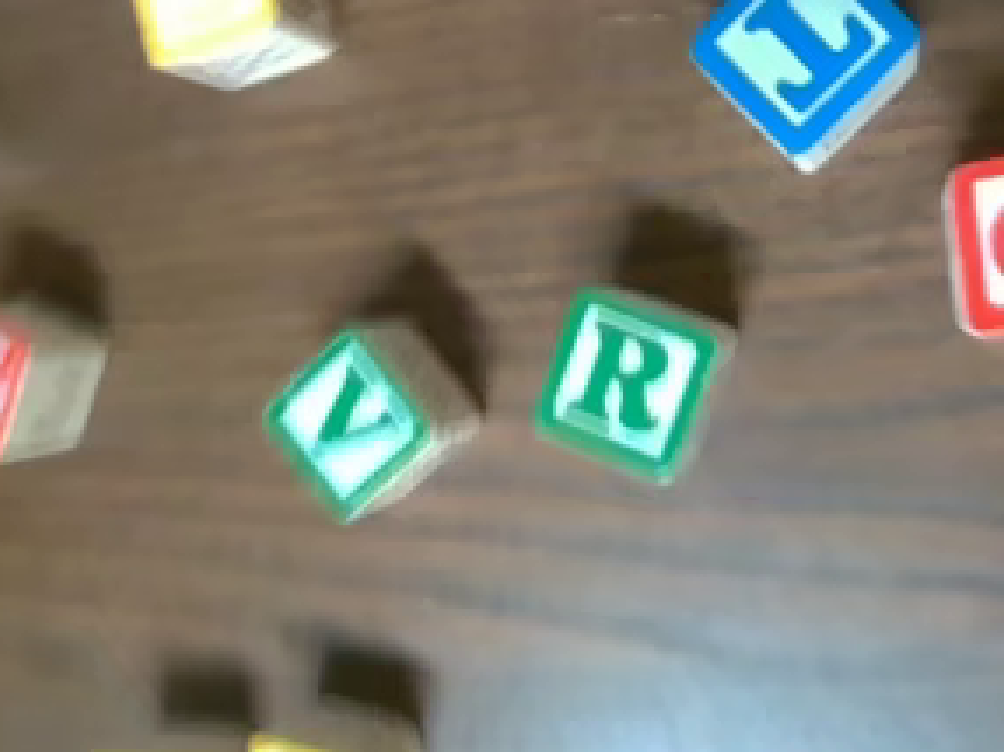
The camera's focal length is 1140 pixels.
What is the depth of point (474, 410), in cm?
25.8
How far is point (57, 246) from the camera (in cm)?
28.9
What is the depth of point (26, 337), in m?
0.26
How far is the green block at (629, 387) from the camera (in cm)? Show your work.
Actual span ≈ 3.1 cm
Endpoints: (603, 460), (660, 305)
Span in the image = √((660 − 603)² + (460 − 305)²) = 165 px
Depth = focal length × actual span ÷ span in the image = 1140 × 3.1 ÷ 165 = 21.4 cm
